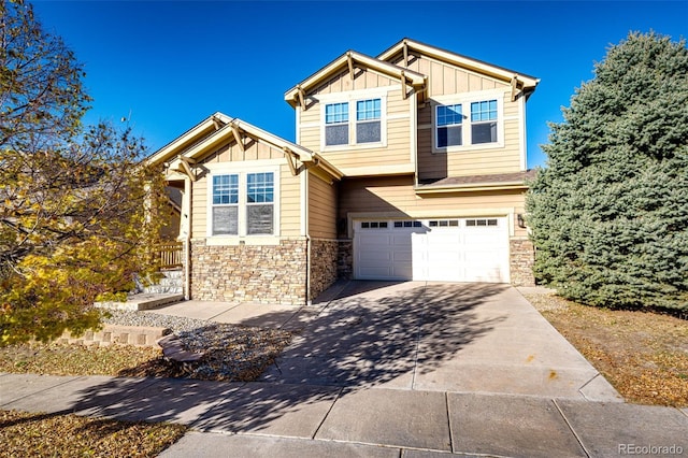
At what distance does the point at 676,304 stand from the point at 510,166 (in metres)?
5.86

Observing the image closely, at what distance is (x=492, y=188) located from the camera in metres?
10.3

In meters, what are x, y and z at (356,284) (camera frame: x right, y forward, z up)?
(0.42, 10.88, -1.86)

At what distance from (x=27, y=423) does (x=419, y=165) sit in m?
11.3

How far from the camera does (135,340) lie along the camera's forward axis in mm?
6039

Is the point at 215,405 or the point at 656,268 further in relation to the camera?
the point at 656,268

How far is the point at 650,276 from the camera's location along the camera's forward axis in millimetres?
6969

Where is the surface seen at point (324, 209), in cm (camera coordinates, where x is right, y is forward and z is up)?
(-62, 1013, 62)

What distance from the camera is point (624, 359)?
480 centimetres

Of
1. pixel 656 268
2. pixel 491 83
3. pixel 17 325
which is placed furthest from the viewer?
pixel 491 83

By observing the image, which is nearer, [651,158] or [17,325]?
[17,325]

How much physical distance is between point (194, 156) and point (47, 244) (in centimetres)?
614

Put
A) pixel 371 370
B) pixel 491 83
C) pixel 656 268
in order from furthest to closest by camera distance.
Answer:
1. pixel 491 83
2. pixel 656 268
3. pixel 371 370

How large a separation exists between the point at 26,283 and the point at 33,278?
0.18 m

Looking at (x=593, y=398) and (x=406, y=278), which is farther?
(x=406, y=278)

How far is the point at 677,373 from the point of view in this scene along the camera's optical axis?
14.1ft

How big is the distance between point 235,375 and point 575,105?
33.0 ft

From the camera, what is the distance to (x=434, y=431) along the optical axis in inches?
125

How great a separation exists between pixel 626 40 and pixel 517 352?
8.41 meters

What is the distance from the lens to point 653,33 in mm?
7812

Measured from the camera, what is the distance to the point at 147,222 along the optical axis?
4.53 m

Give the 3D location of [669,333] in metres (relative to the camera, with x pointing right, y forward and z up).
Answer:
(5.95, 5.91, -1.92)

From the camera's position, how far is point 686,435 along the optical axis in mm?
3021
